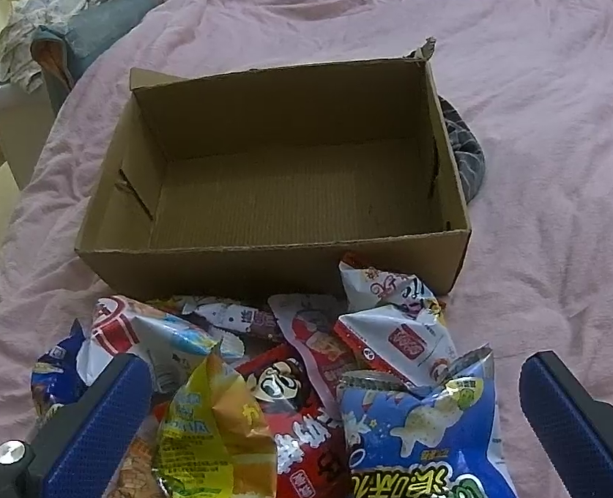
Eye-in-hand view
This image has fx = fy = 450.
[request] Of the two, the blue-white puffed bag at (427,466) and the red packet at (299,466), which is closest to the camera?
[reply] That's the blue-white puffed bag.
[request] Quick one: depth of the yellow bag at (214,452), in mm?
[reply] Estimated at 183 millimeters.
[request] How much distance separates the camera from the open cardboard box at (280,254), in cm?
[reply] Looks like 29.0 centimeters.
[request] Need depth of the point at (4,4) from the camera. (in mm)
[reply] That's 2248 millimeters.
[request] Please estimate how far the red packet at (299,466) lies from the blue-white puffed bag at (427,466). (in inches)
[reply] Somewhere around 2.7 inches.
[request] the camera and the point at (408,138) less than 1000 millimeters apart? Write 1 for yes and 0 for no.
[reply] 1
